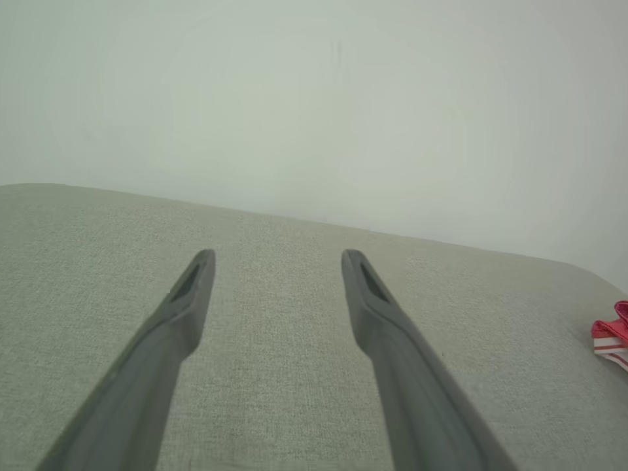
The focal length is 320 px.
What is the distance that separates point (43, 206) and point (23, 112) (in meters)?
0.270

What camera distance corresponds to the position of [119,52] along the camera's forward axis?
0.449 meters

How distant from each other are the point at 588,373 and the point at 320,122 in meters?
0.482

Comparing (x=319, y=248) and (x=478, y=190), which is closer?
(x=319, y=248)

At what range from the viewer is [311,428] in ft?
0.692

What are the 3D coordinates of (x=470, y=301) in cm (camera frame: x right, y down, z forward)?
(17.8, 7.6, 39.0)

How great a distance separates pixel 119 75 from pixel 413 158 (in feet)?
1.762

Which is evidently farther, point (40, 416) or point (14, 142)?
point (14, 142)

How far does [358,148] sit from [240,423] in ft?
1.659

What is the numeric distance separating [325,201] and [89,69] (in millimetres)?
466

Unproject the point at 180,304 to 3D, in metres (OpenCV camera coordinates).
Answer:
(-0.035, 0.018, 0.080)

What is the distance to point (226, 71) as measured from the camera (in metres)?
0.494

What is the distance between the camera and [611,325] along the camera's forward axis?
0.364 metres

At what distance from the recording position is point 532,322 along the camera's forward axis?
0.394m

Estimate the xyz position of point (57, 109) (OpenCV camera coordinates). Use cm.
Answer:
(-42.6, -21.0, 46.6)

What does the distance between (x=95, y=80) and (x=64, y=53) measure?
0.057 m

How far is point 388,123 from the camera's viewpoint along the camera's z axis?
58.8 centimetres

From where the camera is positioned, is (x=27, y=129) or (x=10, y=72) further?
(x=27, y=129)

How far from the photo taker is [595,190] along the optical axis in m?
0.744

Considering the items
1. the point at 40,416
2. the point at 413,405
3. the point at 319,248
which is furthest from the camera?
the point at 319,248

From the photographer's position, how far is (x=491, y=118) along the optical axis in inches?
24.40

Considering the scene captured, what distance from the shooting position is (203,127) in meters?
0.529

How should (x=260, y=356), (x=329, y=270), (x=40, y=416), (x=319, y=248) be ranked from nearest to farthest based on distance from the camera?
1. (x=40, y=416)
2. (x=260, y=356)
3. (x=329, y=270)
4. (x=319, y=248)
